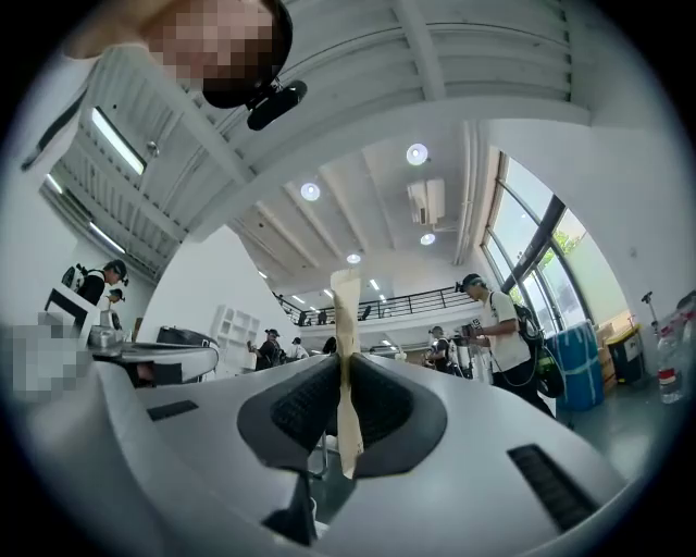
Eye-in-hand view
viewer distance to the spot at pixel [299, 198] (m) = 5.34
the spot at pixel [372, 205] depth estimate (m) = 5.47
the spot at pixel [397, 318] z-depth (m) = 5.58
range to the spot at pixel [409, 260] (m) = 6.57
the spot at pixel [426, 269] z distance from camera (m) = 6.13
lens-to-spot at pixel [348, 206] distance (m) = 5.57
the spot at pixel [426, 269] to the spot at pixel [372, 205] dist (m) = 3.23
